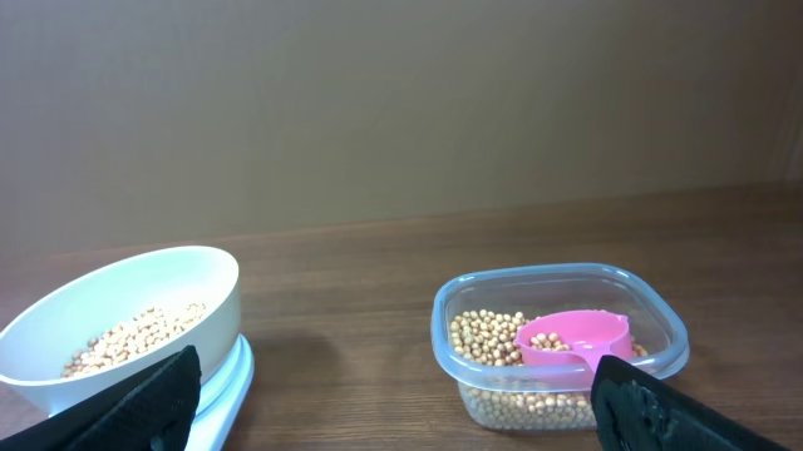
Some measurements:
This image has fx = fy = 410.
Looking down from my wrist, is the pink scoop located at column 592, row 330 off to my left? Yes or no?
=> no
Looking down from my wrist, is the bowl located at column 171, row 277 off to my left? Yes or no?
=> yes
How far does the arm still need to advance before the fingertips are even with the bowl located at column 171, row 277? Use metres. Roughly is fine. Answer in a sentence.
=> Projected onto the approach axis, the distance from the fingertips to the bowl located at column 171, row 277 comes to 0.25 metres.
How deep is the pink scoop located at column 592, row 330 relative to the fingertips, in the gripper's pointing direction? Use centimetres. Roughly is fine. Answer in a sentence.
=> The axial distance from the jaws to the pink scoop located at column 592, row 330 is 17 centimetres.
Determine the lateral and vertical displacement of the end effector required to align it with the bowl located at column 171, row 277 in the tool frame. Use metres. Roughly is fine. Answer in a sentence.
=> In the end effector's frame, pointing the fingers straight at the bowl located at column 171, row 277 calls for a shift of 0.22 metres to the left and 0.13 metres down.
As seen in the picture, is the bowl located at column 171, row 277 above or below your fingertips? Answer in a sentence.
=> In the picture, the bowl located at column 171, row 277 is above the fingertips.
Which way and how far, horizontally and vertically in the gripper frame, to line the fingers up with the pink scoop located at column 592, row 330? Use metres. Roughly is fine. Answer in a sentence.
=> To center the pink scoop located at column 592, row 330 on the tool axis, the gripper moves 0.14 metres to the right and 0.13 metres down.
